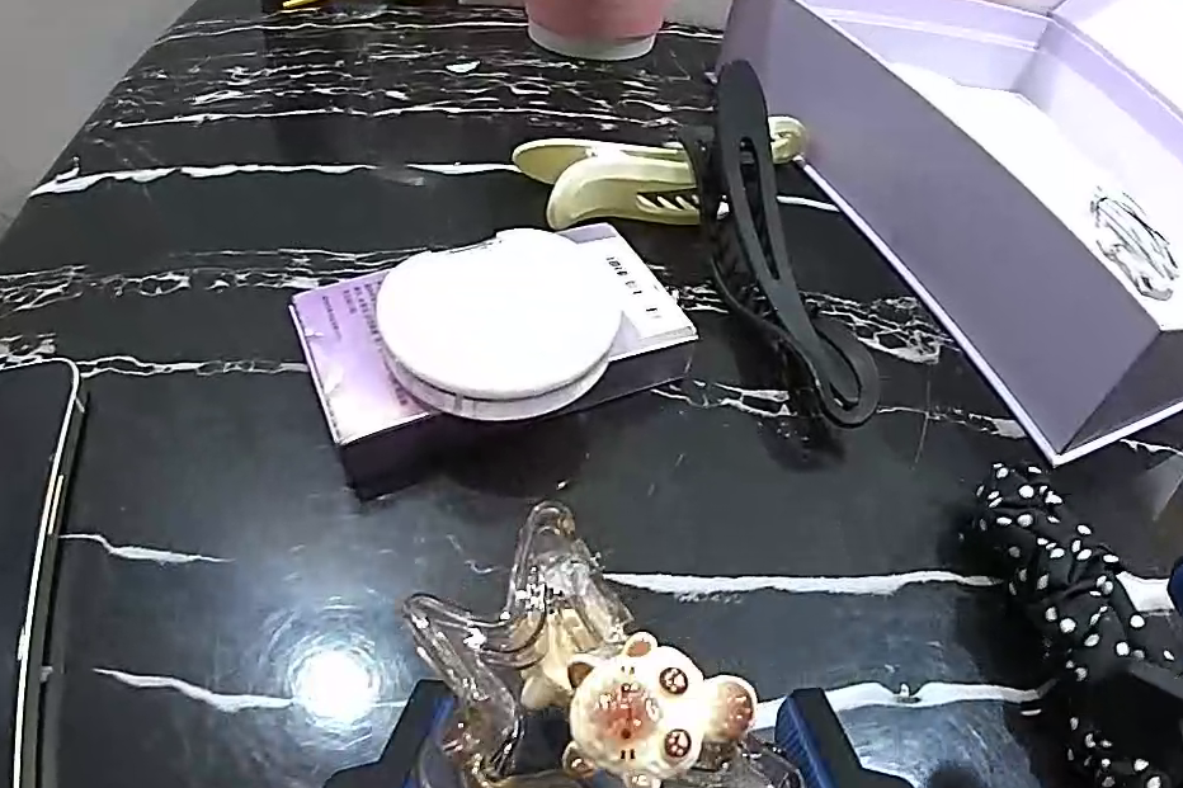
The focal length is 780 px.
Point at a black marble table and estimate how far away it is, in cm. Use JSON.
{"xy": [211, 605], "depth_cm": 14.7}
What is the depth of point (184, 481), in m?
0.162
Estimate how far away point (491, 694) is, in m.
0.103
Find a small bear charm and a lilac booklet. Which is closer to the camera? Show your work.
Small bear charm: pixel (656, 718), depth ≈ 9.0 cm
Lilac booklet: pixel (345, 358), depth ≈ 16.8 cm
Depths: 9.0 < 16.8
Closer to the camera: small bear charm
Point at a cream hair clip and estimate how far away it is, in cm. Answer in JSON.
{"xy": [631, 179], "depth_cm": 22.2}
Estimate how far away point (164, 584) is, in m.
0.148
